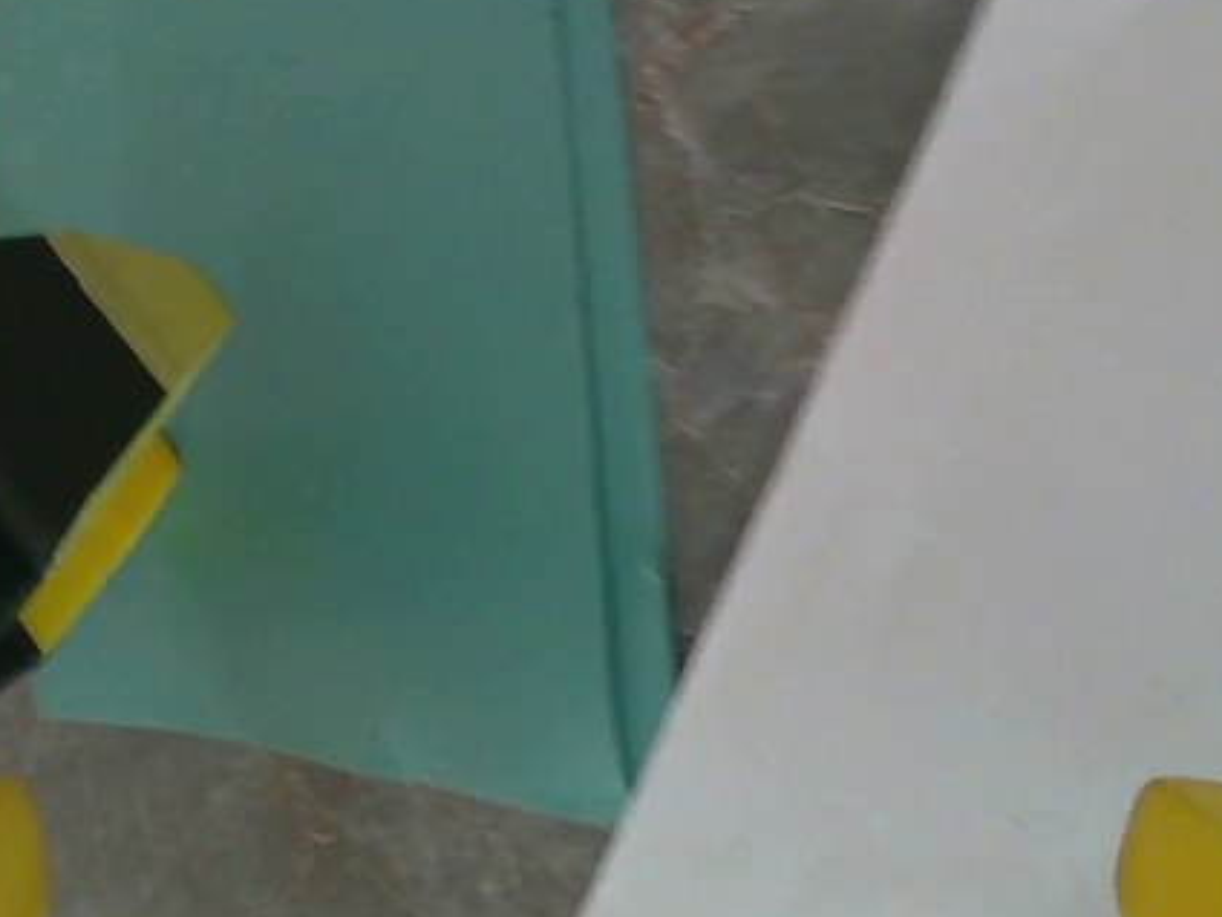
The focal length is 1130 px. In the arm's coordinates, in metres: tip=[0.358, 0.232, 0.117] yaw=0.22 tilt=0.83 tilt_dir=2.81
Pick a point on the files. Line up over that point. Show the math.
Files: pixel (1087, 595)
Going straight down, the gripper lands at: (1031, 626)
Error right in the image ~ 0.007 m
Error up in the image ~ 0.006 m
Image right, in the arm's axes = (cos(yaw), sin(yaw)) = (cos(0.22), sin(0.22)) = (0.976, 0.218)
Image up, in the arm's axes = (-sin(yaw), cos(yaw)) = (-0.218, 0.976)
Move = error right * image right + error up * image up = 0.007 * (0.976, 0.218) + 0.006 * (-0.218, 0.976) = (0.006, 0.007) m
Goal = tip + move = (0.358, 0.232) + (0.006, 0.007) = (0.364, 0.239) m
Length of the move = sqrt(0.006**2 + 0.007**2) = 0.009 m
Lined up to begin with (within 0.02 m)? 0.009 < 0.02, so yes
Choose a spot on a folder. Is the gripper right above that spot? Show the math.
Folder: pixel (312, 278)
Going straight down, the gripper lands at: (1031, 626)
Error right in the image ~ -0.172 m
Error up in the image ~ 0.057 m
Image right, in the arm's axes = (cos(yaw), sin(yaw)) = (cos(0.22), sin(0.22)) = (0.976, 0.218)
Image up, in the arm's axes = (-sin(yaw), cos(yaw)) = (-0.218, 0.976)
Move = error right * image right + error up * image up = -0.172 * (0.976, 0.218) + 0.057 * (-0.218, 0.976) = (-0.180, 0.018) m
Goal = tip + move = (0.358, 0.232) + (-0.180, 0.018) = (0.178, 0.250) m
Length of the move = sqrt((-0.180)**2 + 0.018**2) = 0.181 m
Lined up (within 0.02 m)? 0.181 >= 0.02, so no
